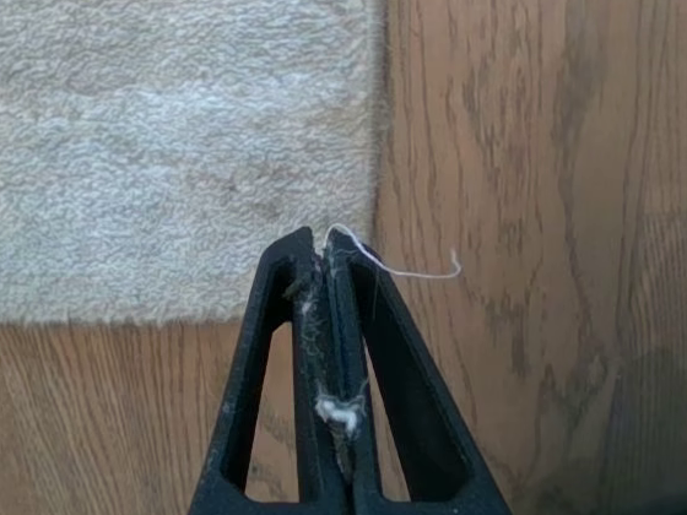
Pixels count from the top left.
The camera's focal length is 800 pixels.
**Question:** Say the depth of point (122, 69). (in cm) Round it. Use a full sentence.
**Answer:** Measured from the camera, point (122, 69) is 40 centimetres away.

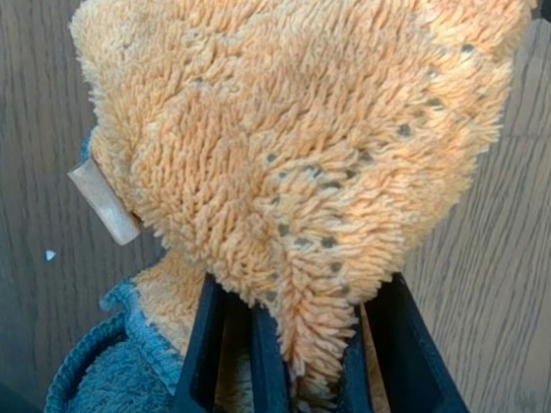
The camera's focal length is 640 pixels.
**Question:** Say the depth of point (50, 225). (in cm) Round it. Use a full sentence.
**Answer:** Measured from the camera, point (50, 225) is 44 centimetres away.

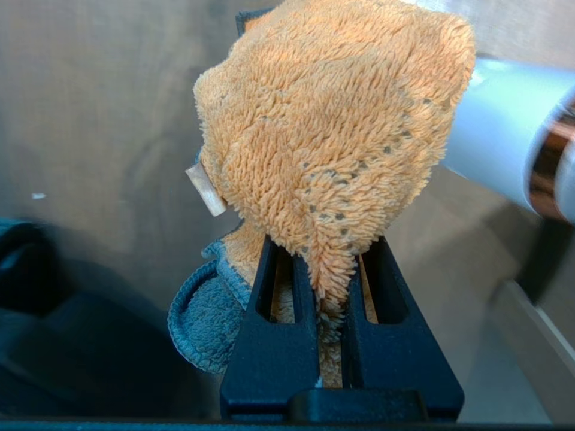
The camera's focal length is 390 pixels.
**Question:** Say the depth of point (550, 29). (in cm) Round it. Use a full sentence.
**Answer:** Measured from the camera, point (550, 29) is 35 centimetres away.

